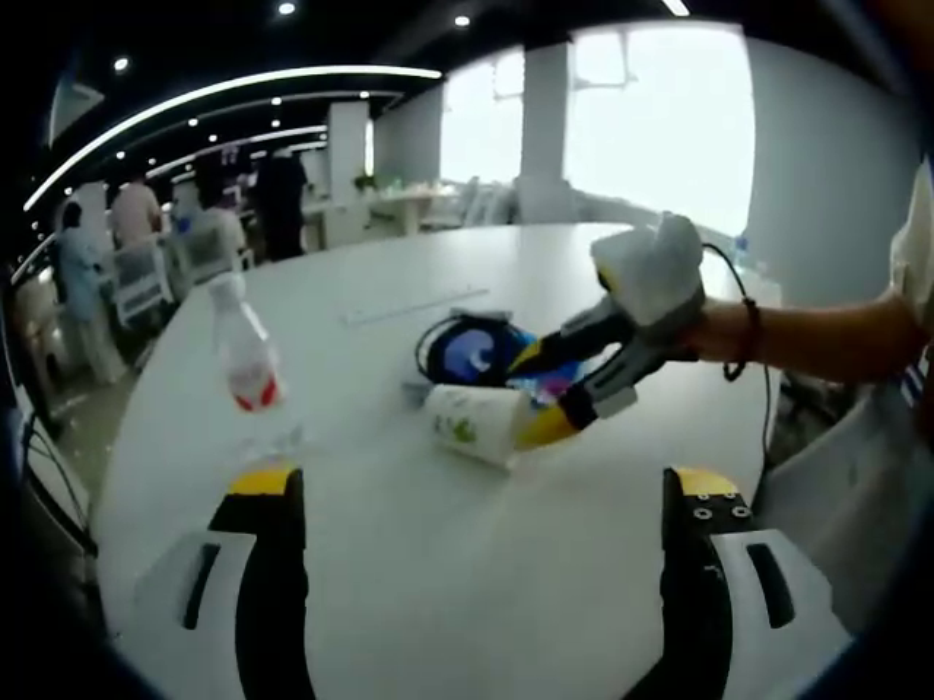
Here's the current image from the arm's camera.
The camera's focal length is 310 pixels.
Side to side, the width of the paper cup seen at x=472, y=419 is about 2.2 inches.
